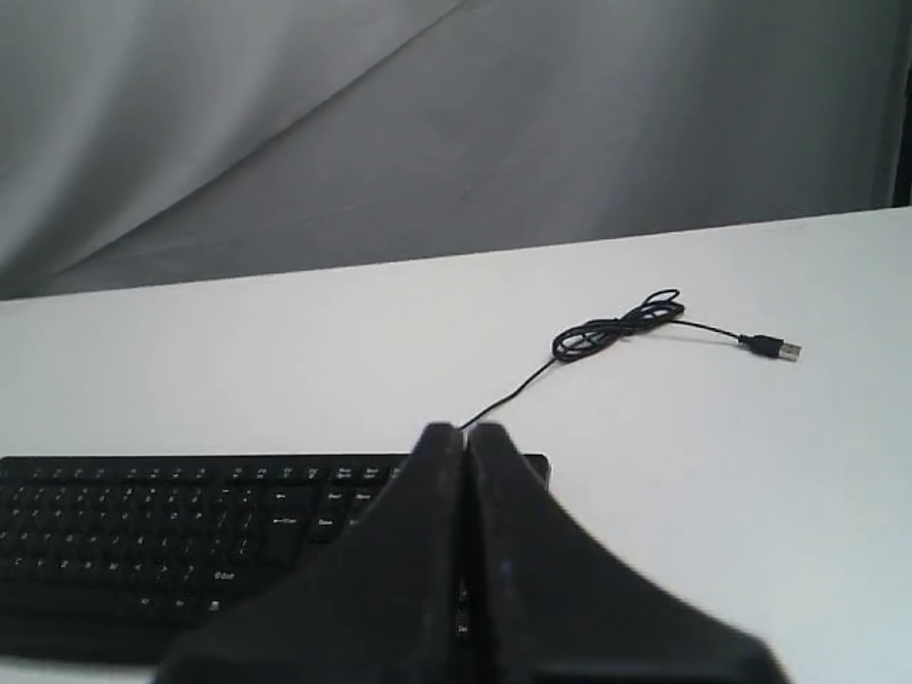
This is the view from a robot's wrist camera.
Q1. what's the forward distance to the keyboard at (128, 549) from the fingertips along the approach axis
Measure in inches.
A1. Approximately 10.7 inches.

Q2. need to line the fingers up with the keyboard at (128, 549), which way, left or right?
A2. Left.

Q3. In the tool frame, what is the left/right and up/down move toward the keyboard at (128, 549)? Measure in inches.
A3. 8.1 inches to the left; 8.8 inches down.

